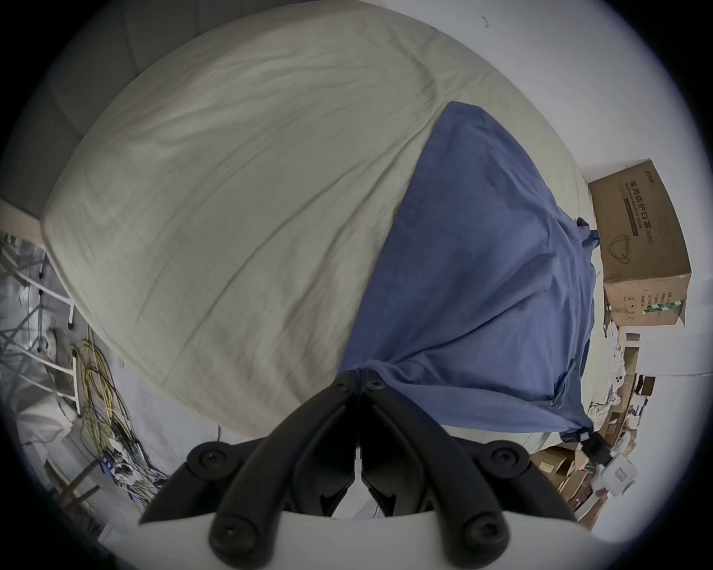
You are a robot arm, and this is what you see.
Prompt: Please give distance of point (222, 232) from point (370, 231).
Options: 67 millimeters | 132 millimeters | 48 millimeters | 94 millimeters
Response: 132 millimeters

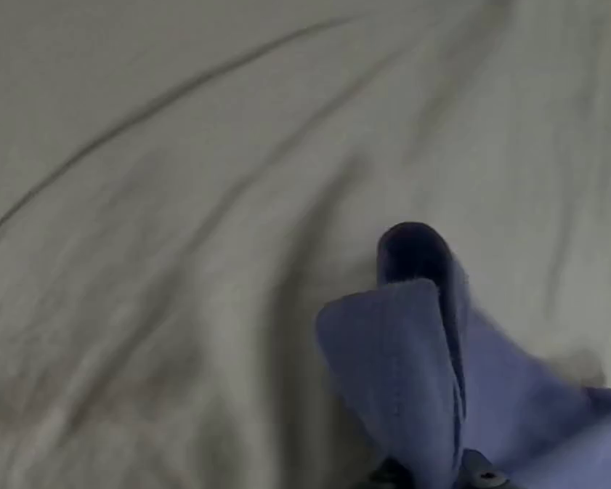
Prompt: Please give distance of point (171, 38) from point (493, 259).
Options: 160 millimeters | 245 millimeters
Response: 160 millimeters

